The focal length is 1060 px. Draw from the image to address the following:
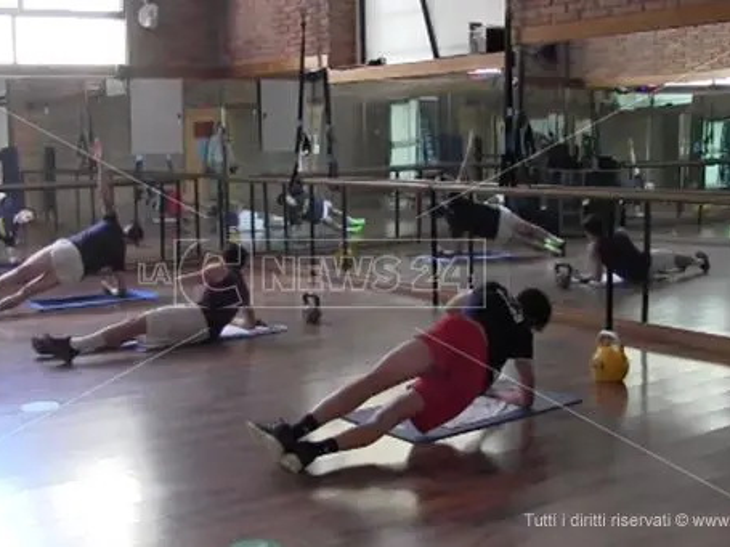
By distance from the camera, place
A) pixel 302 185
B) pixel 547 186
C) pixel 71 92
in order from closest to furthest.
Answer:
pixel 547 186
pixel 302 185
pixel 71 92

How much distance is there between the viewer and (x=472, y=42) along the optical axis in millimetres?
7733

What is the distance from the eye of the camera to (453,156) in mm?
8625

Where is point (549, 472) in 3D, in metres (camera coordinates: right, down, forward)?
(0.62, 0.67, 3.61)

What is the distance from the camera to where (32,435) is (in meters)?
4.03

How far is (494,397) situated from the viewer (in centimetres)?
449

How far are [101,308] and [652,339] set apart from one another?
3.47 metres

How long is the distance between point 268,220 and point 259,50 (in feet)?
5.46

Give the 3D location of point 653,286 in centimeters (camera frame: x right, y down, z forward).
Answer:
(183, 8, 682)

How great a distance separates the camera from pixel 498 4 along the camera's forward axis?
751 cm

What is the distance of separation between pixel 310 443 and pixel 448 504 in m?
0.55

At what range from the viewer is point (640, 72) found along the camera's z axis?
664 centimetres

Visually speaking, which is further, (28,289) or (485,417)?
(28,289)

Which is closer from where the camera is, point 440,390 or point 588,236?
point 440,390

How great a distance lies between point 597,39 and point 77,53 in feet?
16.2

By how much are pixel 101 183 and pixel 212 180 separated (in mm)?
1980

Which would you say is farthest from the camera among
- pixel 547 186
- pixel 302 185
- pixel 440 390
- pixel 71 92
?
pixel 71 92

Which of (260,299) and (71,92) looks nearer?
(260,299)

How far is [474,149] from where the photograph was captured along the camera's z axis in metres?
8.27

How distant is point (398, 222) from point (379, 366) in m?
4.88

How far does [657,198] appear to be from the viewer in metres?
5.62

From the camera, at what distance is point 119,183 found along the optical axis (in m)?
8.96

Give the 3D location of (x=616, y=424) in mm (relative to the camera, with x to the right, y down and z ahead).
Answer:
(980, 588, 4184)
